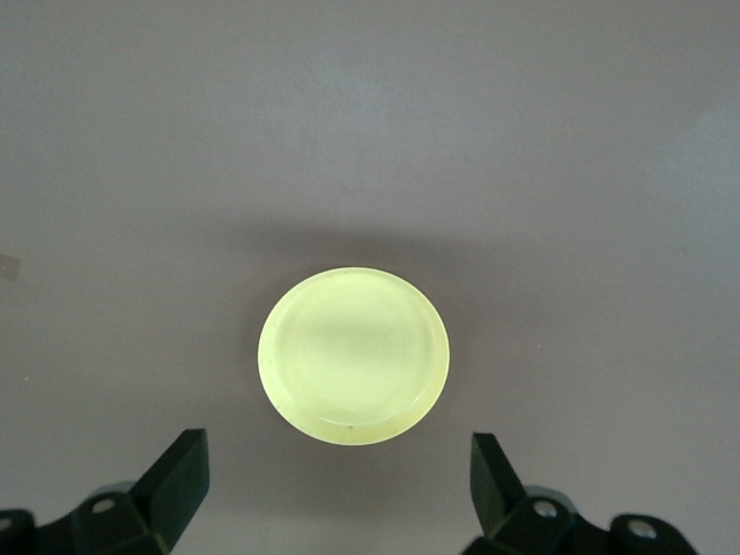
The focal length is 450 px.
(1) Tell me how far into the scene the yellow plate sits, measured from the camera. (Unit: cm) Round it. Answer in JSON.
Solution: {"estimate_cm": 45}
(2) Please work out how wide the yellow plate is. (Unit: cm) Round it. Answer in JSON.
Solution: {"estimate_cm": 19}
